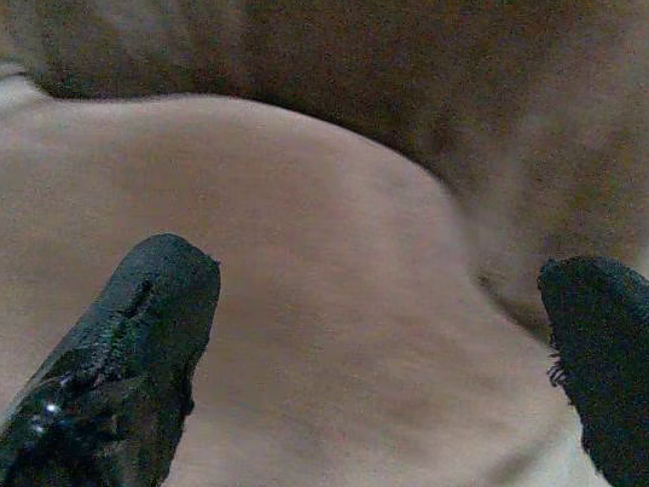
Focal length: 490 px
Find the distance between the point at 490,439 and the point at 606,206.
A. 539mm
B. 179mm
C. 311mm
B. 179mm
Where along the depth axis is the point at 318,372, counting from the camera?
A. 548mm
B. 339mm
B. 339mm
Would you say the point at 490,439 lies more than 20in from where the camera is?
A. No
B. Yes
A. No
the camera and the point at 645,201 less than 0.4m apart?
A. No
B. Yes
B. Yes
